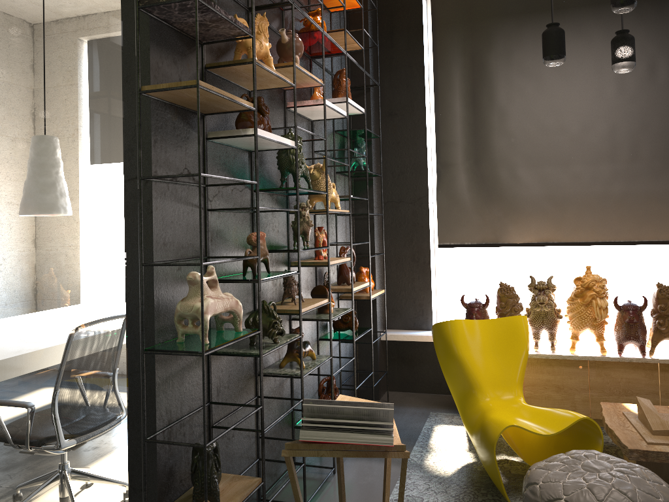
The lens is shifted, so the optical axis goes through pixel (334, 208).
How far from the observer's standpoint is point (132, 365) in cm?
228

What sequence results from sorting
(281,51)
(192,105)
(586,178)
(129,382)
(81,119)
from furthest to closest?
1. (586,178)
2. (281,51)
3. (192,105)
4. (129,382)
5. (81,119)

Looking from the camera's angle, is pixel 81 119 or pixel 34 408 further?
pixel 81 119

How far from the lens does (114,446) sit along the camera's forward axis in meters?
2.16

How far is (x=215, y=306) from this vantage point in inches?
92.8

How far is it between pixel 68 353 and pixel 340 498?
1.63m

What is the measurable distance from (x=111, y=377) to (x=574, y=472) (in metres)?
2.08

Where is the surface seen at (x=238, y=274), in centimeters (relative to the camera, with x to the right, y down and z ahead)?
(-49, 34, 298)

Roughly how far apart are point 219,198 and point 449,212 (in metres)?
2.80

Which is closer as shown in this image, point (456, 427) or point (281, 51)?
point (281, 51)

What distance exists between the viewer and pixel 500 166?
5.00m

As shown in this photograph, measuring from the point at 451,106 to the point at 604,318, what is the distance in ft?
7.13

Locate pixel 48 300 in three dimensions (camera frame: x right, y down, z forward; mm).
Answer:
(-934, 297, 1883)

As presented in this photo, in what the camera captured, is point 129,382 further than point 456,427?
No

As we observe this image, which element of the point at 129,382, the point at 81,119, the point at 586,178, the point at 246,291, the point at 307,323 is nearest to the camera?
the point at 81,119

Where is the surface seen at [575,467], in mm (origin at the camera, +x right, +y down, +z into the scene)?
(1118, 1200, 2683)

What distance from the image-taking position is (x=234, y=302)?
2.50 meters

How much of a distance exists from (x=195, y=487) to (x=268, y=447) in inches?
40.7

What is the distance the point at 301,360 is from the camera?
3.08m

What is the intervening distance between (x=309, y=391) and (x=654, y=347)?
2452mm

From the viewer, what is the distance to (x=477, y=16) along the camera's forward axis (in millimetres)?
5094

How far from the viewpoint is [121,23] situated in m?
2.29

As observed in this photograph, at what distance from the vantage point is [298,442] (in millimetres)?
2452
